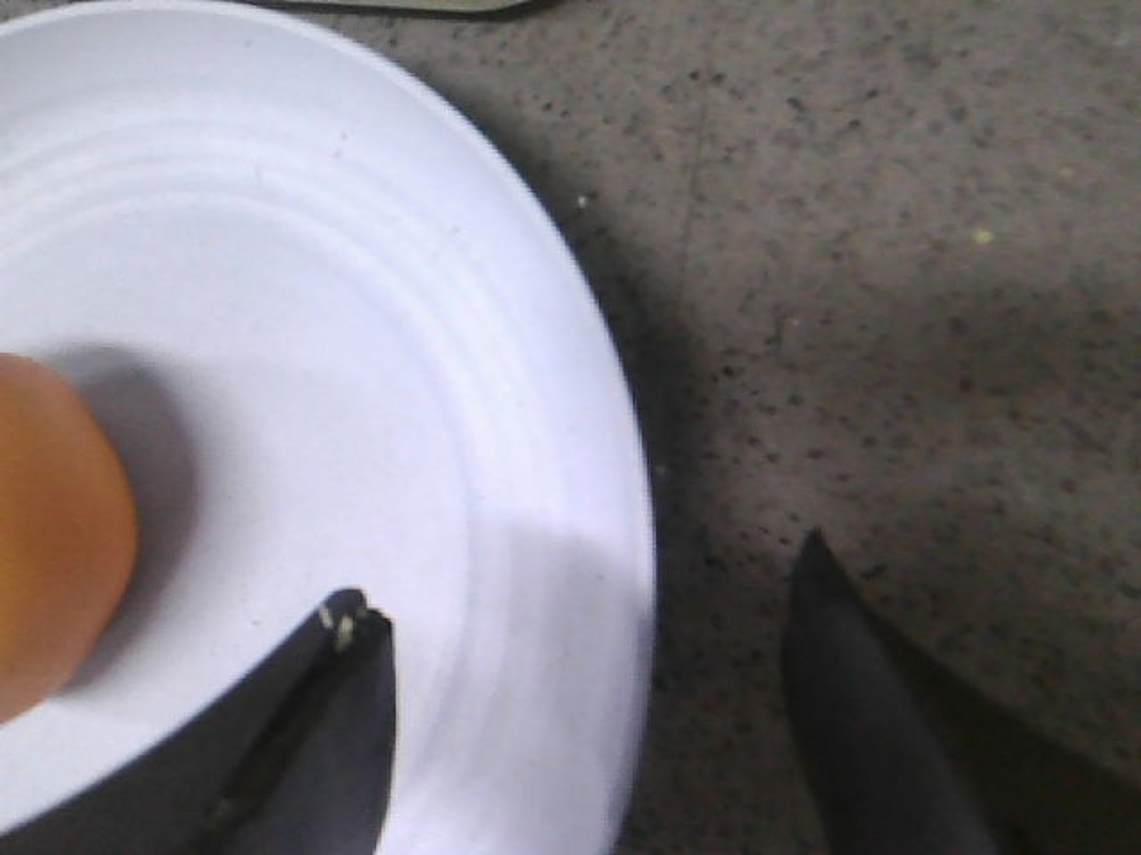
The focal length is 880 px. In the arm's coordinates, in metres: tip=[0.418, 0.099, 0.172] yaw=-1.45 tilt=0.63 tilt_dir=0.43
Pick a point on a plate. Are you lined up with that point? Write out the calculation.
Plate: at (327, 328)
Where the gripper would land, going straight down: (618, 642)
Error right in the image ~ -0.065 m
Error up in the image ~ 0.065 m
Image right, in the arm's axes = (cos(yaw), sin(yaw)) = (cos(-1.45), sin(-1.45)) = (0.121, -0.993)
Image up, in the arm's axes = (-sin(yaw), cos(yaw)) = (0.993, 0.121)
Move = error right * image right + error up * image up = -0.065 * (0.121, -0.993) + 0.065 * (0.993, 0.121) = (0.057, 0.072) m
Goal = tip + move = (0.418, 0.099) + (0.057, 0.072) = (0.475, 0.171) m
Length of the move = sqrt(0.057**2 + 0.072**2) = 0.092 m
Lined up (within 0.02 m)? 0.092 >= 0.02, so no
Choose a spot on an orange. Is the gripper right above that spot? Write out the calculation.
Orange: at (68, 529)
Where the gripper would land, going straight down: (618, 642)
Error right in the image ~ -0.095 m
Error up in the image ~ 0.021 m
Image right, in the arm's axes = (cos(yaw), sin(yaw)) = (cos(-1.45), sin(-1.45)) = (0.121, -0.993)
Image up, in the arm's axes = (-sin(yaw), cos(yaw)) = (0.993, 0.121)
Move = error right * image right + error up * image up = -0.095 * (0.121, -0.993) + 0.021 * (0.993, 0.121) = (0.009, 0.097) m
Goal = tip + move = (0.418, 0.099) + (0.009, 0.097) = (0.427, 0.196) m
Length of the move = sqrt(0.009**2 + 0.097**2) = 0.097 m
Lined up (within 0.02 m)? 0.097 >= 0.02, so no
